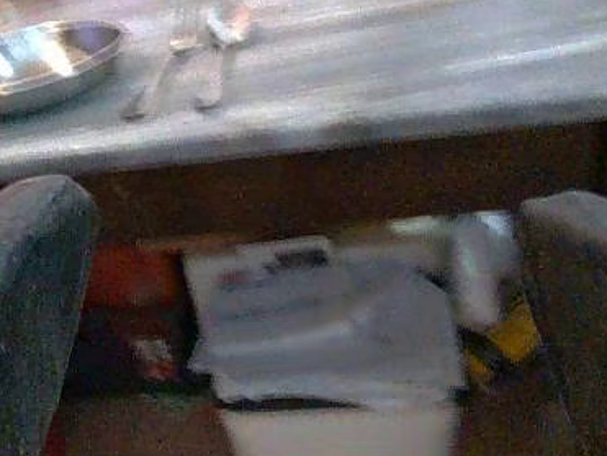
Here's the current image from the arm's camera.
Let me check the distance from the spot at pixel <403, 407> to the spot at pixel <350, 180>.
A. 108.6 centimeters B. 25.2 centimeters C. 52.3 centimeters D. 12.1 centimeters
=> C
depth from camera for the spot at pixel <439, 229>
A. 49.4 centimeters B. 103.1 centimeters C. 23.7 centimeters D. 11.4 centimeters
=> B
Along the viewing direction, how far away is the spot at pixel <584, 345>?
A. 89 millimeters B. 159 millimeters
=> A
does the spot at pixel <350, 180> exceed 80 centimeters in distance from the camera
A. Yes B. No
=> B
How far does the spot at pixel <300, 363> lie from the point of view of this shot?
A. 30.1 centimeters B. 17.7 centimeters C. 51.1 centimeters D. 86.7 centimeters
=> D
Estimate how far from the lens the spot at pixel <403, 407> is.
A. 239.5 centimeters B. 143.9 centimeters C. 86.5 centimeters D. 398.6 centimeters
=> C
